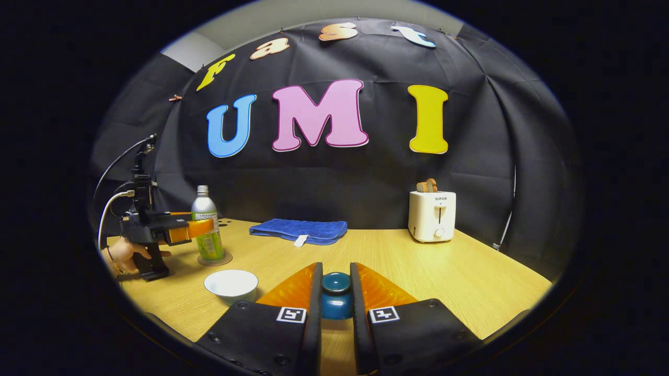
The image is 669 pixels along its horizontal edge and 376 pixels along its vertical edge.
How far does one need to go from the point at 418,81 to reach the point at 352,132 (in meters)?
0.378

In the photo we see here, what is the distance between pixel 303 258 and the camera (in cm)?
40.5

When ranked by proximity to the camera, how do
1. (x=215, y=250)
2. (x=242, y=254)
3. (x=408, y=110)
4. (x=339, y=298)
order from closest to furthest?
(x=339, y=298) → (x=215, y=250) → (x=242, y=254) → (x=408, y=110)

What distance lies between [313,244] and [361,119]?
1.728ft

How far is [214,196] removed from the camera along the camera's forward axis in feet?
2.532

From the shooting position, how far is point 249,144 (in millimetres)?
668

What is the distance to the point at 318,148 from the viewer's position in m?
0.625

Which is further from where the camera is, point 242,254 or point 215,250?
point 242,254

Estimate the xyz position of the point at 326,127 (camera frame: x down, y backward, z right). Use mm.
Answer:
(-281, -597, -34)

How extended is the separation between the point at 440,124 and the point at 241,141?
2.761 ft

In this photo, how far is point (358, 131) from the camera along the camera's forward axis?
57.5 centimetres

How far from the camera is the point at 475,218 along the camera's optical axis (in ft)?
1.649

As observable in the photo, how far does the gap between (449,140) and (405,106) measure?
217mm

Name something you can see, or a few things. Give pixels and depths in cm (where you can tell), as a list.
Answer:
- white teacup (231,284)
- tabletop (444,271): 25.0 cm
- water bottle (210,246)
- dark blue teacup lid (336,295): 9.8 cm

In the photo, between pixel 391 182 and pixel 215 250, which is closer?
pixel 215 250

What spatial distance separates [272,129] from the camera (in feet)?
2.082

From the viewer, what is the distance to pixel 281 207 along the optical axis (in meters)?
0.725

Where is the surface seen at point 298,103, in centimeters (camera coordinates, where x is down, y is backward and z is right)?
(-41.2, -58.6, -15.2)
